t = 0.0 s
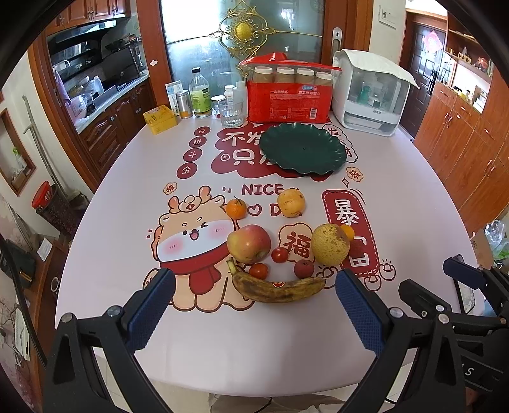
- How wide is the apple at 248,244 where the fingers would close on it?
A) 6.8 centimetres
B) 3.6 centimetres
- A) 6.8 centimetres
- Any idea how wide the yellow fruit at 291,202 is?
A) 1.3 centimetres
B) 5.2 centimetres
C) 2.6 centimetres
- B) 5.2 centimetres
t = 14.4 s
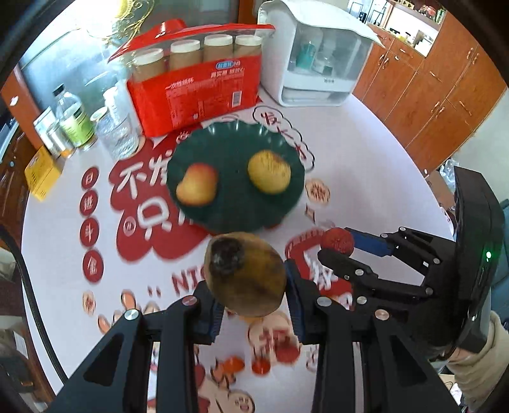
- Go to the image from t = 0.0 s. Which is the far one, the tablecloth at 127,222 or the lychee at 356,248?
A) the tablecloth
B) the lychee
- A) the tablecloth
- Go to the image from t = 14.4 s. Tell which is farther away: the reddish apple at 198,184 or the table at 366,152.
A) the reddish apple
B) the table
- B) the table
